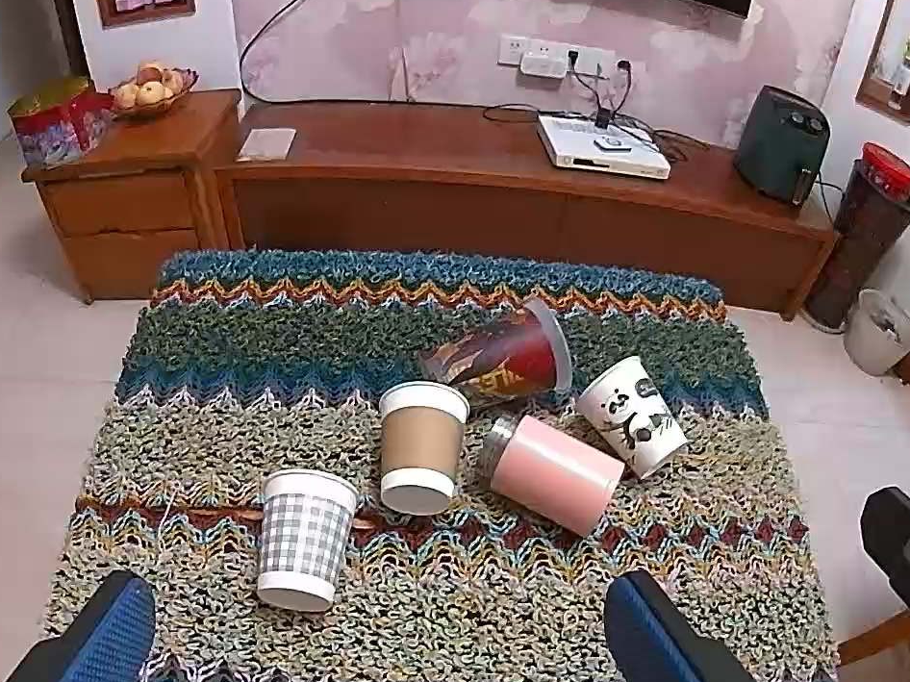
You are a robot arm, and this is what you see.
Would swinging the camera left bring the fruit bowl at x=151, y=89 closer to the middle of the image?
A: yes
B: no
A
Is the strip of image to the left of the fruit bowl at x=151, y=89 wider than the strip to its right?
A: no
B: yes
A
